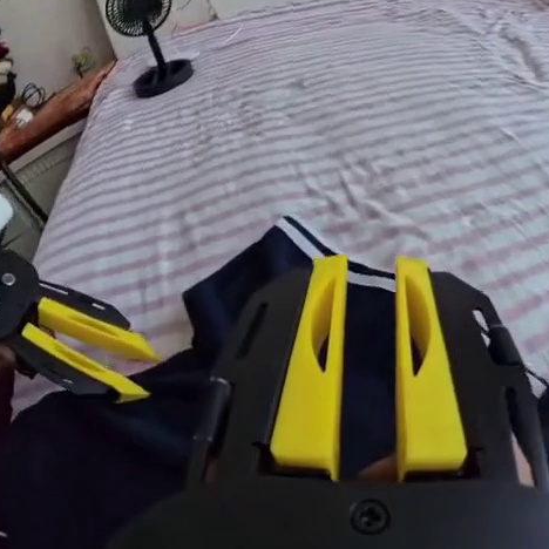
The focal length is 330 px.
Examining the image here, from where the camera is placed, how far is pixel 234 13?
128.9cm

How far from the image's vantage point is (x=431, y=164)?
0.488 meters

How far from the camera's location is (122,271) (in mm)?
539

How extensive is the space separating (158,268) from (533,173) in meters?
0.637

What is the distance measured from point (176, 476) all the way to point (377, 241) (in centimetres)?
38.2

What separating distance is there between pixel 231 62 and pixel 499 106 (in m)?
0.830

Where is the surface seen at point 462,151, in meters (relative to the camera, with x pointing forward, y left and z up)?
(0.486, -0.322, 0.221)

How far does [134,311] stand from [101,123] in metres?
0.782

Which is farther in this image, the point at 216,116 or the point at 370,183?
the point at 216,116

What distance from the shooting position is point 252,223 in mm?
510

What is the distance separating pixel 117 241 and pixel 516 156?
73.6 centimetres

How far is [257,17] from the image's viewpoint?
122.1 centimetres

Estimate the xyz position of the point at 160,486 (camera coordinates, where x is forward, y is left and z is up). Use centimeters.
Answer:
(31.5, 13.8, -22.4)

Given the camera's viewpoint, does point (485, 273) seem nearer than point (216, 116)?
Yes

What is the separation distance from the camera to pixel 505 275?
34.2 cm

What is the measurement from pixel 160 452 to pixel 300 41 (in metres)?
1.177

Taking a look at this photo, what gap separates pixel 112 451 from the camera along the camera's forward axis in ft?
1.144

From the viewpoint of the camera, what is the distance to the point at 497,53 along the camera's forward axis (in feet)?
2.295

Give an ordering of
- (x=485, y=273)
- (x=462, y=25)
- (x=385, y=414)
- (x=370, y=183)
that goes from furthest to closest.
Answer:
(x=462, y=25)
(x=370, y=183)
(x=485, y=273)
(x=385, y=414)

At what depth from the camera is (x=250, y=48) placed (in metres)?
1.012

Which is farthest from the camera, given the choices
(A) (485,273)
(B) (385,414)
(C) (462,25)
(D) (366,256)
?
(C) (462,25)

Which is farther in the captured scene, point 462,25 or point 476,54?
point 462,25

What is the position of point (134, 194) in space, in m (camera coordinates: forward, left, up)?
(0.659, 0.297, 0.159)
